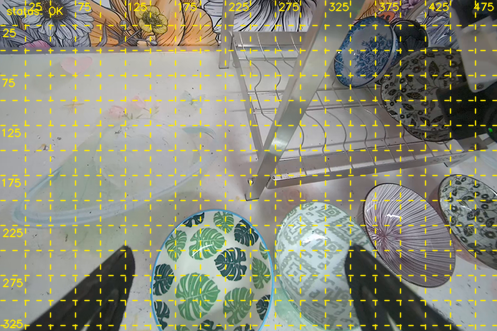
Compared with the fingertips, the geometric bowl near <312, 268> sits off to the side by 93 mm to the right.
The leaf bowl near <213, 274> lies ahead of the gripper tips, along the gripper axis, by 103 mm.
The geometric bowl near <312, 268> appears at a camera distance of 279 mm.
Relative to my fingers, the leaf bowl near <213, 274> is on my left.
